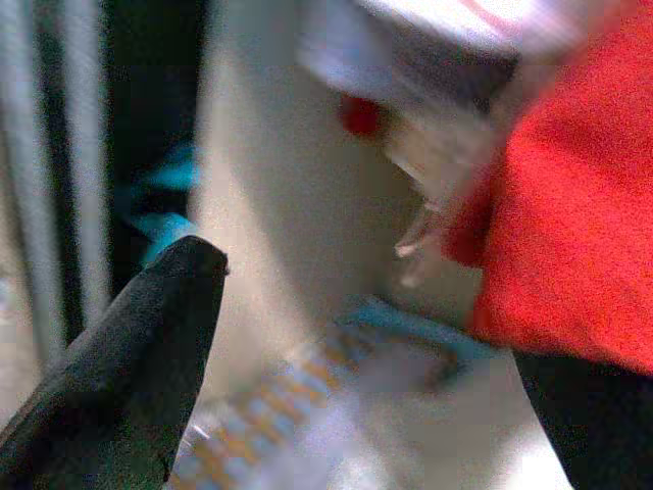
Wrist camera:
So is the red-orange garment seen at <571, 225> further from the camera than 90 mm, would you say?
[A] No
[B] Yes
[A]
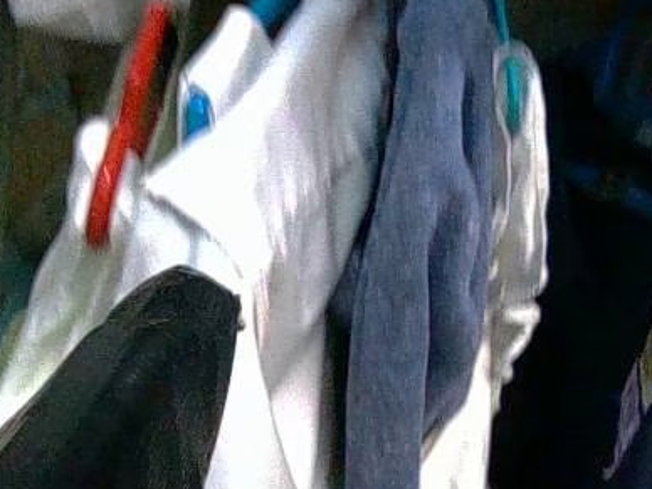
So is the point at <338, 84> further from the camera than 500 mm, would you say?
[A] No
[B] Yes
[A]
